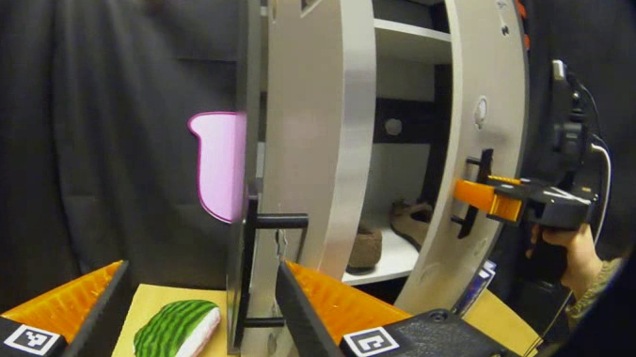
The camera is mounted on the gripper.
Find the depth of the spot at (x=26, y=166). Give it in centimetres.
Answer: 38.5
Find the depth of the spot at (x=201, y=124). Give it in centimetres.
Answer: 58.2
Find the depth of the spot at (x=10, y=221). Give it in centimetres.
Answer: 34.9
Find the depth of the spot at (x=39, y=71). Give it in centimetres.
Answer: 37.2
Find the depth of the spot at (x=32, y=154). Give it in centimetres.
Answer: 39.7
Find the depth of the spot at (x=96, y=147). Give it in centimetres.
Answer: 51.4
